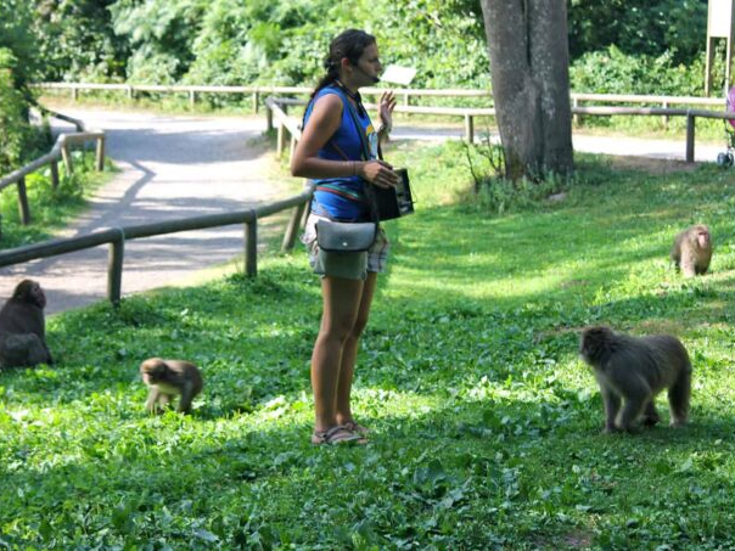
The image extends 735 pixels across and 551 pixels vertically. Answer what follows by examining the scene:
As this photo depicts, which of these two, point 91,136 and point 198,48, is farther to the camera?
point 198,48

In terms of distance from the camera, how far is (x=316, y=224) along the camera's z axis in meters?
7.48

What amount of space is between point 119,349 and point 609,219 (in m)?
9.38

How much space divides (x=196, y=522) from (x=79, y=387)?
5011mm

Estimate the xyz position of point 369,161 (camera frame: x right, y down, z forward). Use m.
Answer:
(0.01, -0.66, 7.41)

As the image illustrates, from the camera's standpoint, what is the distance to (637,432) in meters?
7.80

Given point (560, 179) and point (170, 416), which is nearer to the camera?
point (170, 416)

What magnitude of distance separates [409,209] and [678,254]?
302 inches

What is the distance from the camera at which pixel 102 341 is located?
13068 mm

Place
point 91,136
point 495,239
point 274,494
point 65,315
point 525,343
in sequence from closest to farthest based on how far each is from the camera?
point 274,494, point 525,343, point 65,315, point 495,239, point 91,136

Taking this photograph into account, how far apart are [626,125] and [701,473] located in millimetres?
23994

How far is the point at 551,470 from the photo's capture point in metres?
6.99

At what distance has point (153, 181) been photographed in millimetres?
27764

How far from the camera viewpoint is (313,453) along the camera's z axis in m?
7.56

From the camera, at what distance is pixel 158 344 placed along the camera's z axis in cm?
1301

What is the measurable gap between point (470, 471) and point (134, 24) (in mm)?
40715

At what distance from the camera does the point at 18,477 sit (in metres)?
7.72

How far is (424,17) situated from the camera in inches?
1484

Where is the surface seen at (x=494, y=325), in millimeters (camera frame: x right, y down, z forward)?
(1261, 495, 12747)

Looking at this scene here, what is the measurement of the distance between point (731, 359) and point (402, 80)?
906cm

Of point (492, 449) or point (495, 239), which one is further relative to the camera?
point (495, 239)

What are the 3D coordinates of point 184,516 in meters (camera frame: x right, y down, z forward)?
(-0.92, 1.21, 6.43)

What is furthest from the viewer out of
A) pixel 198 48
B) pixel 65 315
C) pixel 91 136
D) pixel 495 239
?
pixel 198 48
